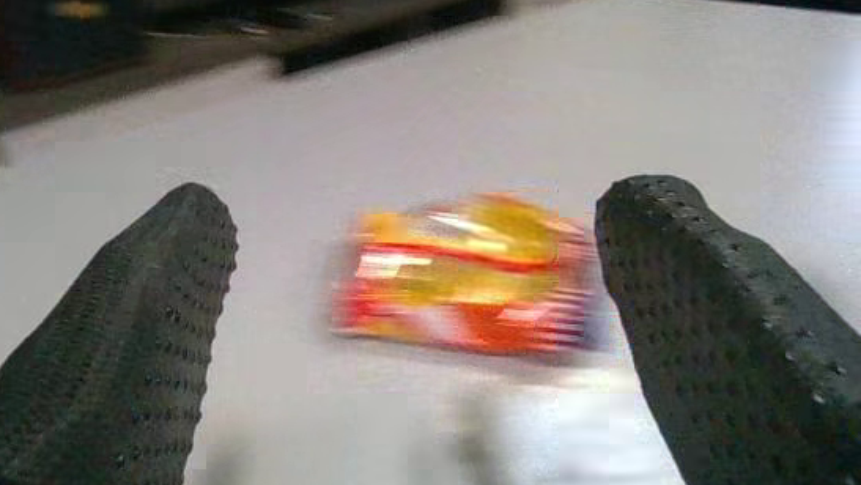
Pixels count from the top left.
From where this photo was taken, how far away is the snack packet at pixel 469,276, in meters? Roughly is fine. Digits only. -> 0.25
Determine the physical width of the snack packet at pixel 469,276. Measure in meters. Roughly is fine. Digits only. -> 0.10
